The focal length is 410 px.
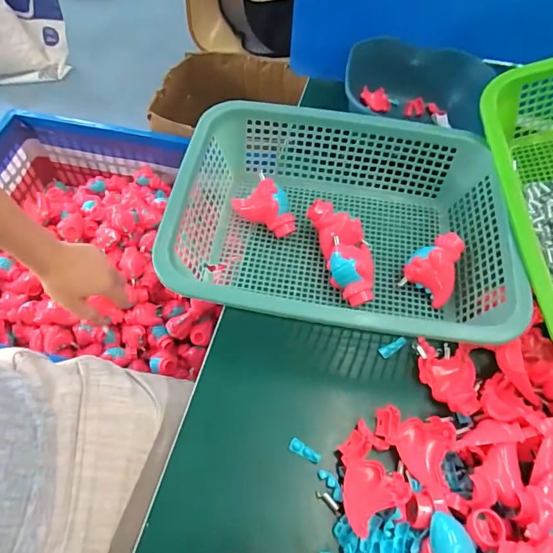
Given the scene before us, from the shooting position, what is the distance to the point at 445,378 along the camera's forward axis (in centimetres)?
41.2

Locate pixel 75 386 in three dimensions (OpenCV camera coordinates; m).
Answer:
(-0.202, 0.110, 0.410)

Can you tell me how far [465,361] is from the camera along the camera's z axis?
423mm

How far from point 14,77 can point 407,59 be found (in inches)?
69.27

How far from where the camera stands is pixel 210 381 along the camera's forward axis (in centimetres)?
44.4

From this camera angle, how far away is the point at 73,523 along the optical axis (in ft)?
1.12

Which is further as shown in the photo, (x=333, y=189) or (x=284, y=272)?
(x=333, y=189)

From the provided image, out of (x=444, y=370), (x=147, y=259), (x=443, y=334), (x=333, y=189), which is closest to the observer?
(x=443, y=334)

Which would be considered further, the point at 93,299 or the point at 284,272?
the point at 93,299

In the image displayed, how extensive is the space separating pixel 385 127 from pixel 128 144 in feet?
2.48

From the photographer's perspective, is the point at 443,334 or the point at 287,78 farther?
the point at 287,78

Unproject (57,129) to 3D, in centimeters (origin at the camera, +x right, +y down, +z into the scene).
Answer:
(-55.8, -37.4, 104.2)

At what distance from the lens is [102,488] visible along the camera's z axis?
0.38 metres

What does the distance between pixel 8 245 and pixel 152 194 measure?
591mm

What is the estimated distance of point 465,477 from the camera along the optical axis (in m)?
0.36

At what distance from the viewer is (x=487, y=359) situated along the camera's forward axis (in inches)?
16.98

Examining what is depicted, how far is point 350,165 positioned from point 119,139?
28.37 inches

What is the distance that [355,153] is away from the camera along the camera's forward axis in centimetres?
51.2

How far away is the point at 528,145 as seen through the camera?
0.52 m

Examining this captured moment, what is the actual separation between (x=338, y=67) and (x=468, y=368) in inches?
23.62

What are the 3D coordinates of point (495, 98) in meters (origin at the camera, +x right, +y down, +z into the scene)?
(0.259, -0.210, 0.484)

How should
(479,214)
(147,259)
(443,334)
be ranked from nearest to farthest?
1. (443,334)
2. (479,214)
3. (147,259)

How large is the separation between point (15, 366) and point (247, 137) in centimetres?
35.4
